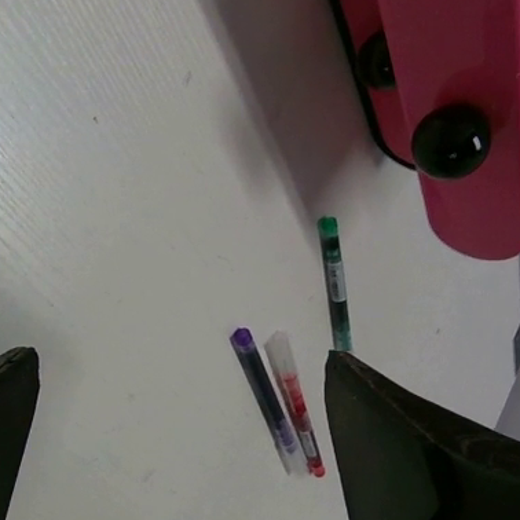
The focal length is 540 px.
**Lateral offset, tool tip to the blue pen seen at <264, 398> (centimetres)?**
Right by 4.5 centimetres

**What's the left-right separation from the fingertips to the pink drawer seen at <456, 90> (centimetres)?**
Right by 10.9 centimetres

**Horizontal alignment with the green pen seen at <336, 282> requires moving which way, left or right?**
Right

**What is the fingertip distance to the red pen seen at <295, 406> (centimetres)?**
22.2 centimetres

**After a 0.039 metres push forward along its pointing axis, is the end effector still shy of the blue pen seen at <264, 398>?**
Yes

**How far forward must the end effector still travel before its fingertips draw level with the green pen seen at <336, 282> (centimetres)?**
15.2 centimetres

